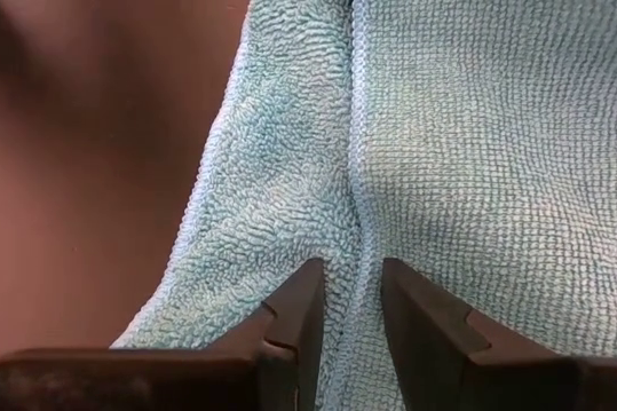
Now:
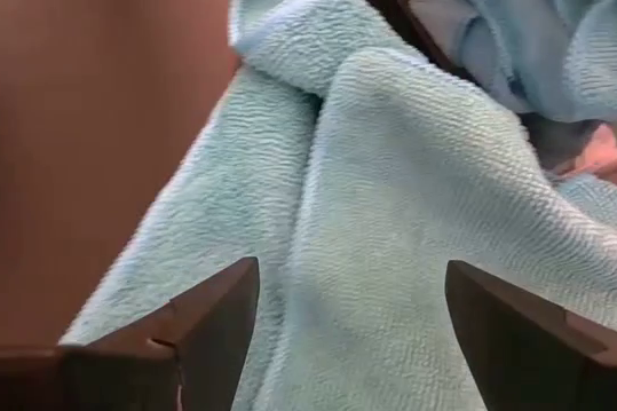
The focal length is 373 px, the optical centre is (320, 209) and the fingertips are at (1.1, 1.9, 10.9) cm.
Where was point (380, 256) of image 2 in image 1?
[459, 131]
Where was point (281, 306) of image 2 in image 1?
[353, 212]
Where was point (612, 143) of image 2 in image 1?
out of view
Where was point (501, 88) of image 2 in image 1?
out of view
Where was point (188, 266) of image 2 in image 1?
[258, 193]
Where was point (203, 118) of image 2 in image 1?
[236, 40]
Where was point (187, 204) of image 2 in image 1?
[240, 129]
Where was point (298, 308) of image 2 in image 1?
[372, 210]
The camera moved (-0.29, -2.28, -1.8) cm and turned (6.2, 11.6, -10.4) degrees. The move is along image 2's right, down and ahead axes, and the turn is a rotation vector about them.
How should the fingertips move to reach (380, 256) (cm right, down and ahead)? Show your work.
Same point in image 1: (459, 131)
Lens distortion: small
Without the rotation = (459, 131) rotated by (-6.2, -11.6, 10.4) degrees = (384, 193)
Parallax in y = 193 - 256 = -63 px
Pixels from centre = 193 - 209 = -16 px
Depth = (focal length × move down - pixels from centre × move ahead) / parallax = (373 × (-2.28) - (-16) × (-1.8)) / (-63) = (-850.44 - 28.8) / (-63) = -879.24 / (-63) = 14.0 cm
Right of the camera = (x - centre x) × depth / focal length = (380 - 320) × 14.0 / 373 = 2.3 cm
Down from the camera = (y - centre y) × depth / focal length = (256 - 209) × 14.0 / 373 = 1.8 cm
Offset = (right, down, depth) - fingertips = (2.3, 1.8, 14.0) - (1.1, 1.9, 10.9) = (1.2, -0.1, 3.1) cm
Would closing now pinch that exact spot? no
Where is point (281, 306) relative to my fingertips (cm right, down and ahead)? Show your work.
Same point in image 1: (353, 212)
Lens distortion: small
Without the rotation = (353, 212) rotated by (-6.2, -11.6, 10.4) degrees = (273, 252)
Parallax in y = 252 - 306 = -54 px
Pixels from centre = 252 - 209 = 43 px
Depth = (focal length × move down - pixels from centre × move ahead) / parallax = (373 × (-2.28) - 43 × (-1.8)) / (-54) = (-850.44 - (-77.4)) / (-54) = -773.04 / (-54) = 14.3 cm
Right of the camera = (x - centre x) × depth / focal length = (281 - 320) × 14.3 / 373 = -1.5 cm
Down from the camera = (y - centre y) × depth / focal length = (306 - 209) × 14.3 / 373 = 3.7 cm
Offset = (right, down, depth) - fingertips = (-1.5, 3.7, 14.3) - (1.1, 1.9, 10.9) = (-2.6, 1.8, 3.4) cm
Would closing now pinch that exact spot? no
